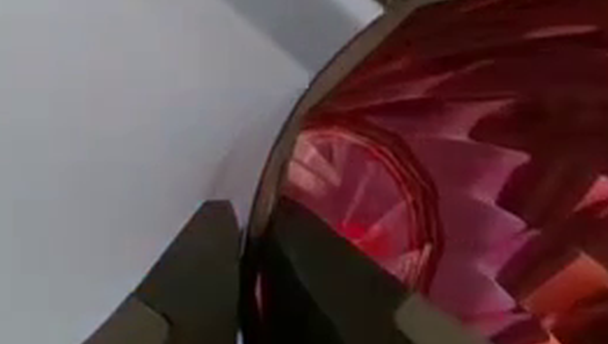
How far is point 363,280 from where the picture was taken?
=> about 8.2 cm
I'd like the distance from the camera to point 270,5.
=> about 20.9 cm
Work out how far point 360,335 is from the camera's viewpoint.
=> about 6.9 cm
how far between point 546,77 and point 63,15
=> about 12.2 cm
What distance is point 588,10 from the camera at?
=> about 13.5 cm
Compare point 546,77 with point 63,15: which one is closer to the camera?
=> point 546,77
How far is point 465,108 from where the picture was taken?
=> about 15.3 cm
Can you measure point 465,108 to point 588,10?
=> about 2.9 cm
